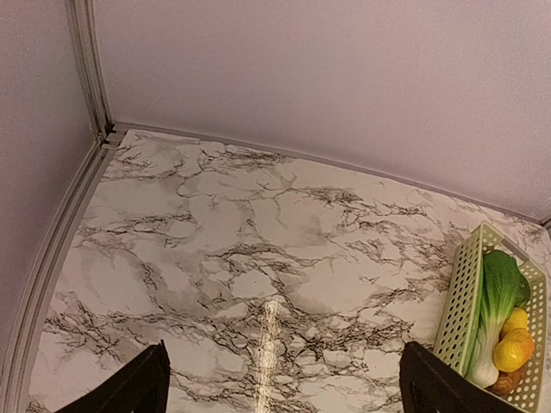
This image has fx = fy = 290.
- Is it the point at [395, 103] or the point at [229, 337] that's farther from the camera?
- The point at [395, 103]
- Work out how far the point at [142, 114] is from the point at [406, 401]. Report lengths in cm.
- 55.9 cm
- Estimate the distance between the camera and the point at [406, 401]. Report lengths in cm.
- 8.1 cm
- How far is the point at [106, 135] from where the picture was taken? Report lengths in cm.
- 47.2 cm
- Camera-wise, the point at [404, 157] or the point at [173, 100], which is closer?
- The point at [173, 100]
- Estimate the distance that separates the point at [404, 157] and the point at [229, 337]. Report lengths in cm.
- 44.4 cm
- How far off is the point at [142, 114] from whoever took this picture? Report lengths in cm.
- 48.0 cm
